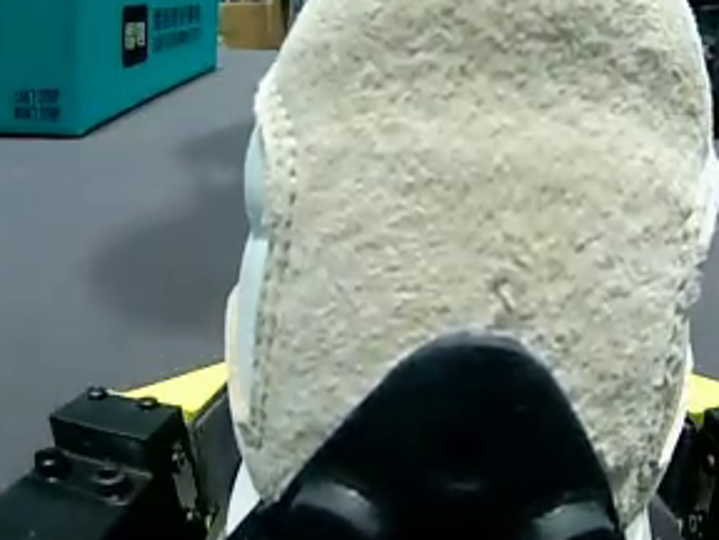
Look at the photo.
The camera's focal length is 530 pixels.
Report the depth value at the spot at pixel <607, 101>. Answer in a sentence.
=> The z-distance from the camera to the spot at pixel <607, 101> is 56 millimetres.
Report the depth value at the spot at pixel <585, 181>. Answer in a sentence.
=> The z-distance from the camera to the spot at pixel <585, 181> is 56 millimetres.
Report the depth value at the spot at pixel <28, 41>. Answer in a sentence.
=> The z-distance from the camera to the spot at pixel <28, 41> is 335 millimetres.
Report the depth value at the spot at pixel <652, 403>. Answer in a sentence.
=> The z-distance from the camera to the spot at pixel <652, 403> is 59 millimetres.
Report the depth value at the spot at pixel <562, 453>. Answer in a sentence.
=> The z-distance from the camera to the spot at pixel <562, 453> is 56 millimetres.
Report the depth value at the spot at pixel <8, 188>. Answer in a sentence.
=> The z-distance from the camera to the spot at pixel <8, 188> is 280 millimetres.
